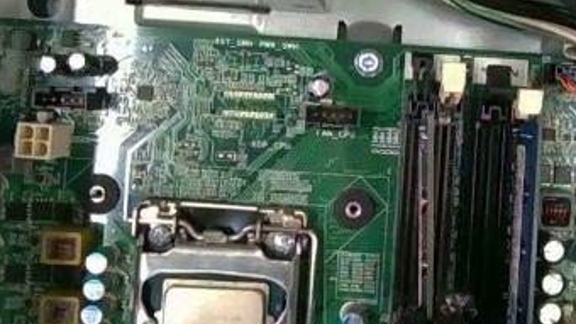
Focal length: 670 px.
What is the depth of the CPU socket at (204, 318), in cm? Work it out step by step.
Physical size ≈ 4.9 cm
Endpoints: (134, 315), (307, 323)
Apparent size = √((307 - 134)² + (323 - 315)²) = 173 px
Depth = focal length × physical size / apparent size = 670 × 4.9 / 173 = 19.0 cm
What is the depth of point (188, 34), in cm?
19.9
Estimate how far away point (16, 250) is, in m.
0.194
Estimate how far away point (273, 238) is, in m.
0.195
